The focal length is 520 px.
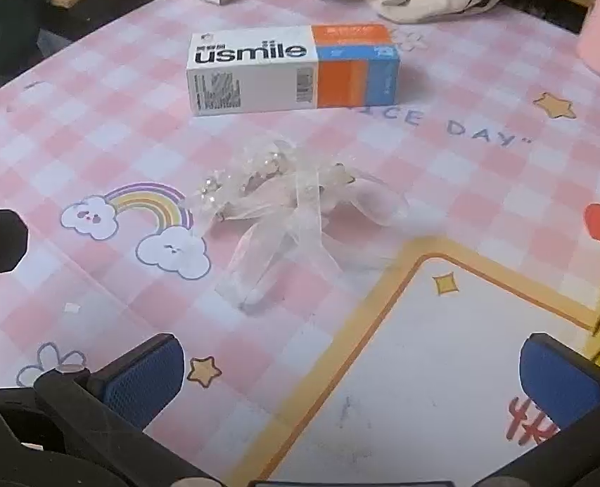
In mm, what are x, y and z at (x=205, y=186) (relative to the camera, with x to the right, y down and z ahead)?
(-59, -35, 322)

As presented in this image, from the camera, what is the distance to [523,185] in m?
0.323

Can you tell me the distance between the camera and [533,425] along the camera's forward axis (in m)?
0.222

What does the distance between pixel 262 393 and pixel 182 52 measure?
310mm

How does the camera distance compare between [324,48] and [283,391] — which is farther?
[324,48]

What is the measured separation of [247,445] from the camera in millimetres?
222

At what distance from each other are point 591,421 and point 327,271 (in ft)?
0.707

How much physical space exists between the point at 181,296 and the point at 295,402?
8.4 cm

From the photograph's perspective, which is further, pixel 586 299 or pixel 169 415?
pixel 586 299

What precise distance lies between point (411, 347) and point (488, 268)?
0.226 feet

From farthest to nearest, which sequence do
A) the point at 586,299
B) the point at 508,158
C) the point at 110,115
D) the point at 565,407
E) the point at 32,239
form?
the point at 110,115, the point at 508,158, the point at 32,239, the point at 586,299, the point at 565,407

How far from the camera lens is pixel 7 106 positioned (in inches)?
15.10

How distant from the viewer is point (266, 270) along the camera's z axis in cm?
28.2

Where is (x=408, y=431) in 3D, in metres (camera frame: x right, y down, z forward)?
(0.048, 0.086, 0.224)

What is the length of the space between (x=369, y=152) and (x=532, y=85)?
0.176 meters

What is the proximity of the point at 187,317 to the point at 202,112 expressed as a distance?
0.165 metres

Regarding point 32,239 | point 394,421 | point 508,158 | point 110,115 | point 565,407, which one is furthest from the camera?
point 110,115

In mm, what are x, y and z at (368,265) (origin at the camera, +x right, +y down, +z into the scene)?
(37, 12, 284)

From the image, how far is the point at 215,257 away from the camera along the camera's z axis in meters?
0.288

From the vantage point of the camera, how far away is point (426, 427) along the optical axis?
22.5cm

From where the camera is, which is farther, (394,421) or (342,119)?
(342,119)

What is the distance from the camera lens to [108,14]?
473mm

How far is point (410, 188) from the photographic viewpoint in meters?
0.320
